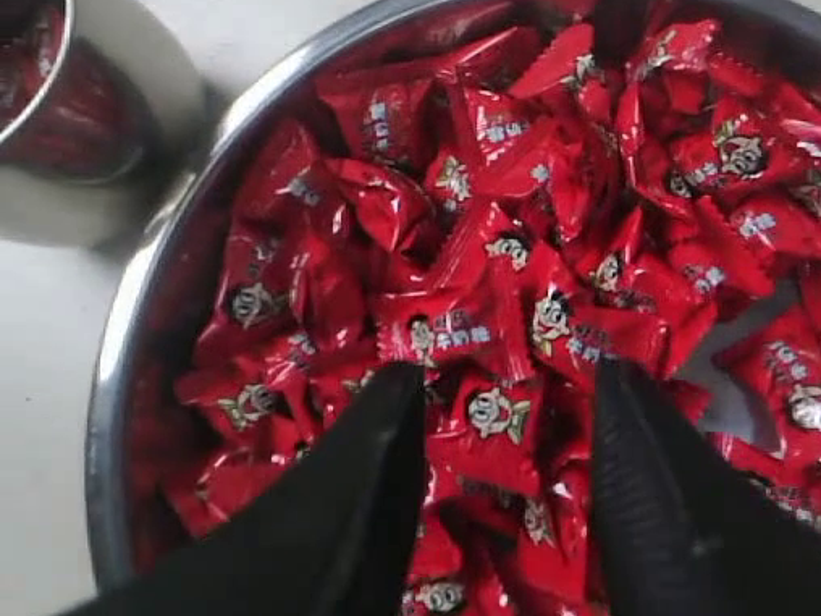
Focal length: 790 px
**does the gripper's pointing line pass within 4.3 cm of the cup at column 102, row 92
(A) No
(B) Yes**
A

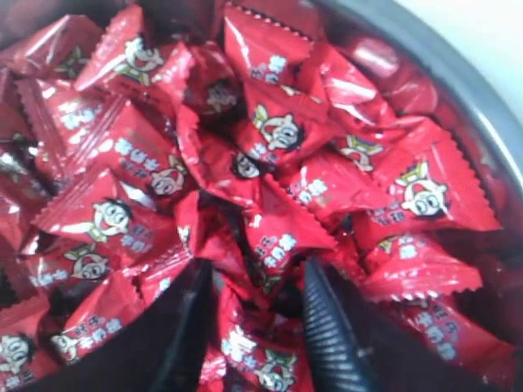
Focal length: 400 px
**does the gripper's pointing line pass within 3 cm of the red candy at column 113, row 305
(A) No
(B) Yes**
A

